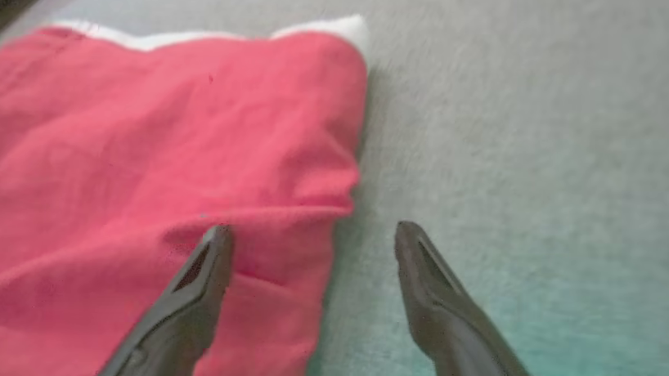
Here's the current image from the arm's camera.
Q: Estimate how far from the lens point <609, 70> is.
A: That's 147 millimeters.
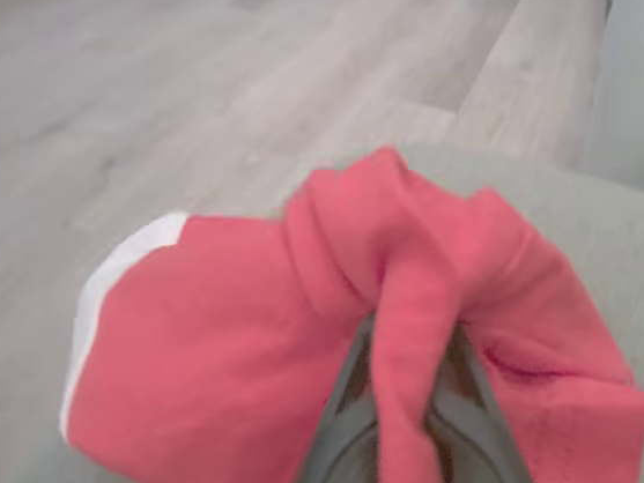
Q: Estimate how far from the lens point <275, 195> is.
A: That's 961 millimeters.
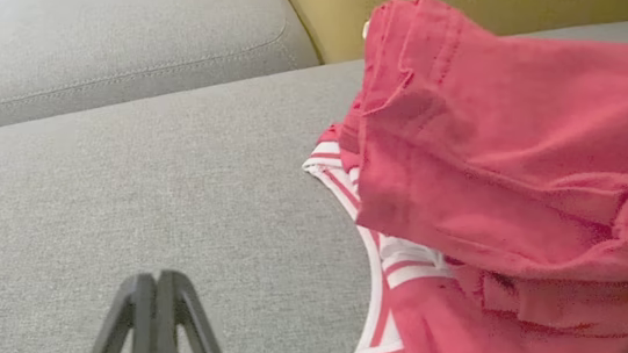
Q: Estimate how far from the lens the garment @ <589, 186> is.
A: That's 214 millimeters.
